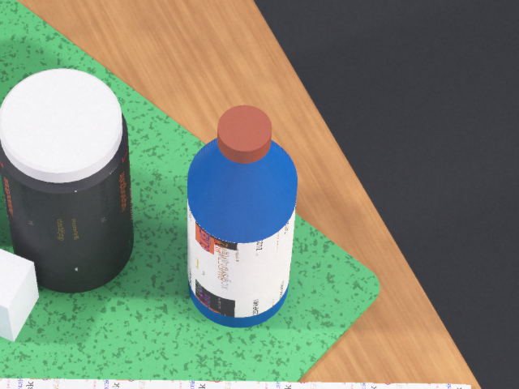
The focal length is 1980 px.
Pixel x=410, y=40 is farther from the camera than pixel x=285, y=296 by 84.4 centimeters.
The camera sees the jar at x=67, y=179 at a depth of 111.9 centimeters.
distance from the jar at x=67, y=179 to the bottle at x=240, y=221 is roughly 10.1 centimeters
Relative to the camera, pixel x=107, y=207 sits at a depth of 116.1 centimeters.
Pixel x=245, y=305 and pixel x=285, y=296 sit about 4.0 centimeters from each other.
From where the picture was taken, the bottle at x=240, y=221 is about 111.9 centimeters away.
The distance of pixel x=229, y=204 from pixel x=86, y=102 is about 10.3 centimeters.
